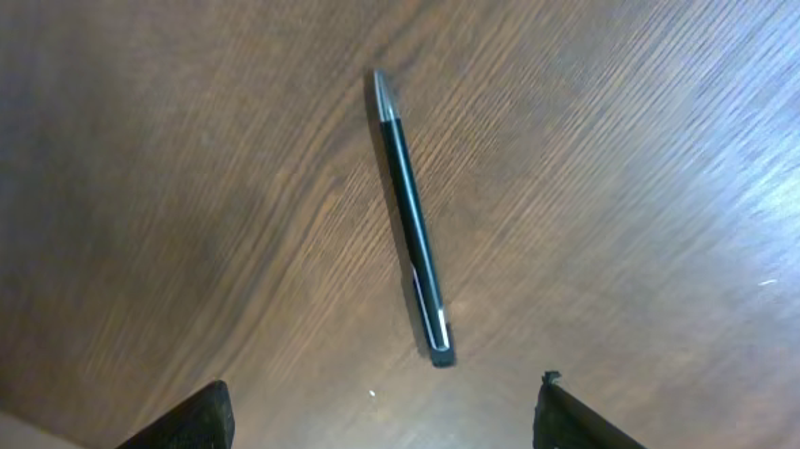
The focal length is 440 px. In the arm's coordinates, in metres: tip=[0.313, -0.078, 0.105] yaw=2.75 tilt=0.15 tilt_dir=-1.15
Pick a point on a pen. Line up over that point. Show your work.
Pen: pixel (429, 299)
Spot straight below the gripper: (412, 241)
Error right in the image ≈ 0.009 m
Error up in the image ≈ -0.028 m
Image right, in the arm's axes = (cos(yaw), sin(yaw)) = (cos(2.75), sin(2.75)) = (-0.924, 0.382)
Image up, in the arm's axes = (-sin(yaw), cos(yaw)) = (-0.382, -0.924)
Move = error right × image right + error up × image up = 0.009 × (-0.924, 0.382) + (-0.028) × (-0.382, -0.924) = (0.002, 0.029) m
Target = tip + move = (0.313, -0.078) + (0.002, 0.029) = (0.315, -0.049) m
Length of the move = √(0.002² + 0.029²) = 0.029 m
Lined up already (within 0.02 m)? 0.029 ≥ 0.02, so no
